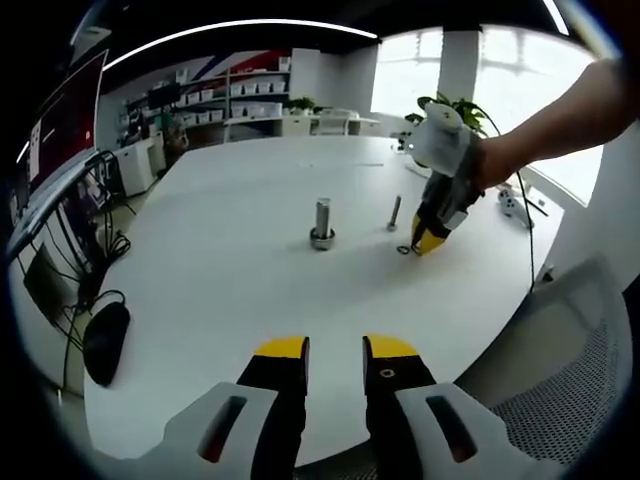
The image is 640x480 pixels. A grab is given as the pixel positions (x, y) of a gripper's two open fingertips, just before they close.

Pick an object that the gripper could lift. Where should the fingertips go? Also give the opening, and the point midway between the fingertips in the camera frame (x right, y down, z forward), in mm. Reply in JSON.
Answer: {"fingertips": [[302, 222], [341, 222]], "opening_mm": 52, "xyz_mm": [-13, -28, 281]}

